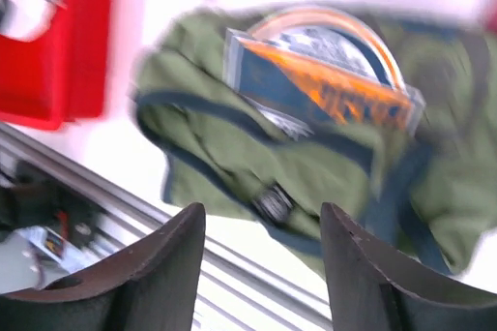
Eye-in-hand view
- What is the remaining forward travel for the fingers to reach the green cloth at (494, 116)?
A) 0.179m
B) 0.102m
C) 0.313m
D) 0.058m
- B
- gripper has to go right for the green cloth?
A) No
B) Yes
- B
